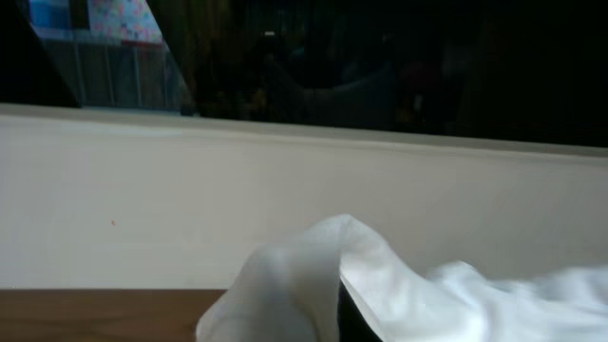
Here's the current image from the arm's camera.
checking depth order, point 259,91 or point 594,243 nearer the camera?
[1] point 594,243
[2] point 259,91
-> [2] point 259,91
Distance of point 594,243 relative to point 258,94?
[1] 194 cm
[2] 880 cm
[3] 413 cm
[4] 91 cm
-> [4] 91 cm
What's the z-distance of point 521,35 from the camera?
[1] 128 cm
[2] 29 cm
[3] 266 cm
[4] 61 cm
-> [4] 61 cm
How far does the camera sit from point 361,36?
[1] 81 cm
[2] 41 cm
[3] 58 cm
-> [3] 58 cm
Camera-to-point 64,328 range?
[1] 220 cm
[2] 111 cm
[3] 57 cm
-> [3] 57 cm
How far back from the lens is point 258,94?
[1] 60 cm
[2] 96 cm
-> [1] 60 cm
